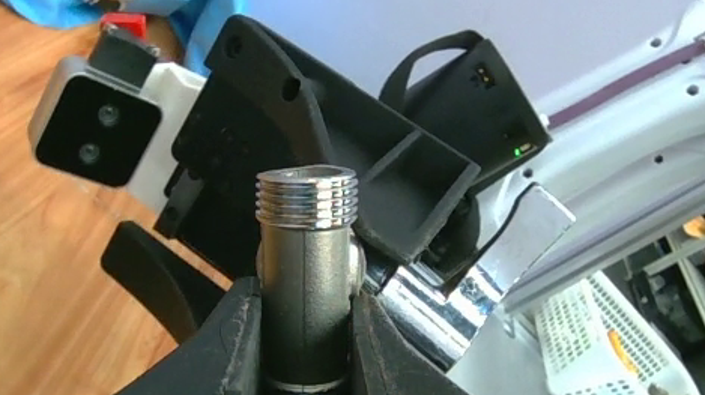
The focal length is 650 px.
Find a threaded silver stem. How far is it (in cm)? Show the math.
Location: (308, 194)
Edge pixels: (257, 197), (357, 197)
Size in pixels = 357 - 257 = 100 px
Actual size ~ 1.9 cm
Distance = focal length * actual size / size in pixels = 650 * 1.9 / 100 = 12.3 cm
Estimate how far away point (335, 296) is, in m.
0.13
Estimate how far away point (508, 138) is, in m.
0.28
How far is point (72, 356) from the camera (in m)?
0.38
